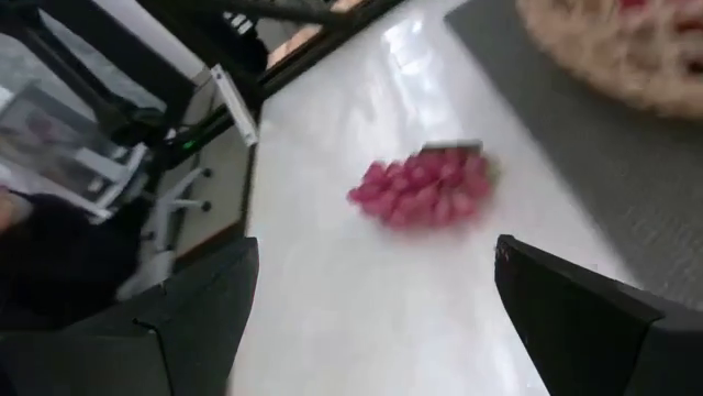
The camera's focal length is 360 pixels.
With respect to the fingers, the basket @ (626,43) is located on the right.
Viewed through the wrist-mounted camera, the basket is displaced vertically from the gripper's boresight by 66mm up.
